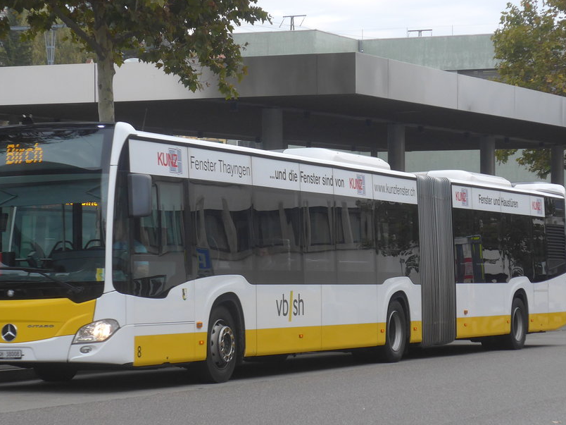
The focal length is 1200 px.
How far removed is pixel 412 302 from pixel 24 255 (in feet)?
28.0

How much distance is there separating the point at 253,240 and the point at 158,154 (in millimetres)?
2227

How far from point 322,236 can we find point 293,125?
50.0 feet

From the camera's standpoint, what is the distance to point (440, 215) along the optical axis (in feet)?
68.9

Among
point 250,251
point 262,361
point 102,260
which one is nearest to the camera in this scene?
point 102,260

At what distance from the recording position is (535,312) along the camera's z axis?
79.6 feet

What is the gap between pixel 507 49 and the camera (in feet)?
135

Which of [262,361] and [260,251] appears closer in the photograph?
[260,251]

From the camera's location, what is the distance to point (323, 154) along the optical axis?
17663mm

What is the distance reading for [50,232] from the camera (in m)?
12.7

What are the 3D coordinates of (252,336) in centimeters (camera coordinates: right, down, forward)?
(-38, 154, 1493)

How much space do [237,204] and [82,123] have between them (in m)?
2.62

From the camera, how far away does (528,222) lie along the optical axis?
2410cm

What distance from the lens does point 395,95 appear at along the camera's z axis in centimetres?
2512

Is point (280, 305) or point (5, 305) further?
point (280, 305)

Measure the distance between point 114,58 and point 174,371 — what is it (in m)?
5.21

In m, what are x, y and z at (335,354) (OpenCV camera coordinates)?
(0.97, 2.62, 22.35)

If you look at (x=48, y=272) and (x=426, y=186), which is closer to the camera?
(x=48, y=272)

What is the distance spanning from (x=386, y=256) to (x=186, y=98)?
7.96 meters

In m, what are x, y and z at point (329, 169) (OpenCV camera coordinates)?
(0.67, -0.62, 17.46)

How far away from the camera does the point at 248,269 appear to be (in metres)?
15.0

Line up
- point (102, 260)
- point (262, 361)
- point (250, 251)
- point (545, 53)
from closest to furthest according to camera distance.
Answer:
point (102, 260)
point (250, 251)
point (262, 361)
point (545, 53)

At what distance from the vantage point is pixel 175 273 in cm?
1347
